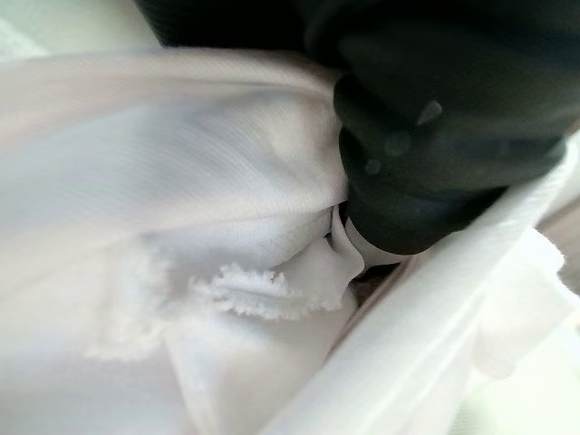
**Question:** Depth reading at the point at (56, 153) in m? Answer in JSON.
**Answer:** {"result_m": 0.081}

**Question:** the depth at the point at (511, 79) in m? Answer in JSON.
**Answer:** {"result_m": 0.049}

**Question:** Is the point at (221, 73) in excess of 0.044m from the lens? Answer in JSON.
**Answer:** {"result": true}

